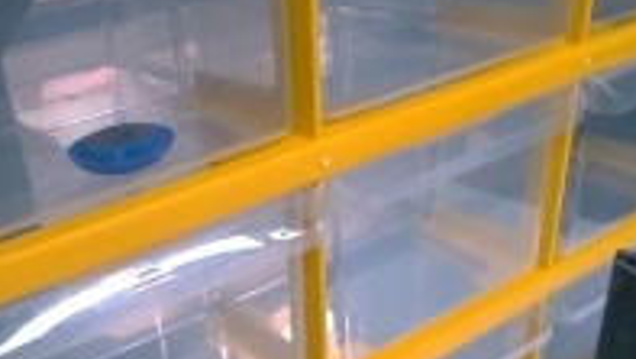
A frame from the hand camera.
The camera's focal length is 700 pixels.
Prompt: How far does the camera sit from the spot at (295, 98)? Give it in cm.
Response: 20.1 centimetres from the camera.

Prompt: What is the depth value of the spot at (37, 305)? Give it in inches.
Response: Maybe 6.1 inches.

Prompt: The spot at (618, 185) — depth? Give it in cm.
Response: The spot at (618, 185) sits about 33.7 centimetres away.

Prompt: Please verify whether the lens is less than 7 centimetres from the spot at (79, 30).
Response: No

